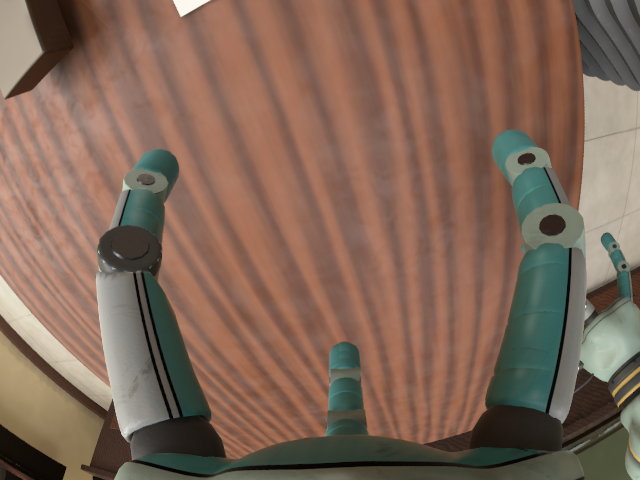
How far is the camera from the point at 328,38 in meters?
0.25

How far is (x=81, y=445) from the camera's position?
90.24 inches

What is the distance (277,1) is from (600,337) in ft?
1.43

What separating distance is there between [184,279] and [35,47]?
356mm

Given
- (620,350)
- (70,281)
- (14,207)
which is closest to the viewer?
(620,350)

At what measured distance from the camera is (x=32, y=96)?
250 mm

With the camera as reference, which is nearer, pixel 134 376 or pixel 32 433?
pixel 134 376

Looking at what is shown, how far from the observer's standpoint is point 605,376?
190 mm

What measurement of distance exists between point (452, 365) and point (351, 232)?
399 mm

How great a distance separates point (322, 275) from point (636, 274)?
2.77 m

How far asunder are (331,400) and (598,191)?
198.0 cm

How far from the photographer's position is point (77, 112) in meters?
0.27

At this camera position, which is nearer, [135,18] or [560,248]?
[560,248]

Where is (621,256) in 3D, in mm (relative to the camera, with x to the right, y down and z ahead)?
(359, 20, 247)

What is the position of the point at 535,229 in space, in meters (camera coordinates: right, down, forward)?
(0.054, -0.003, 0.065)

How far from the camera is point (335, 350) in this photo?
0.17 m

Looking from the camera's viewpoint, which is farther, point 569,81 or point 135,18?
point 569,81

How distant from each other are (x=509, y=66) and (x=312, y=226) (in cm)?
29.9

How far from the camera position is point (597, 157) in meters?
1.16

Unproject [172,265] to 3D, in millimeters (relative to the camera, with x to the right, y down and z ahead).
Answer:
(-207, 36, 404)

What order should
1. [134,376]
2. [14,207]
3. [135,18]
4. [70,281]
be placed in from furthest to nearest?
[70,281] > [14,207] > [135,18] > [134,376]

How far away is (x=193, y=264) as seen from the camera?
0.40 m

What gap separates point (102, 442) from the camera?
1.99 metres
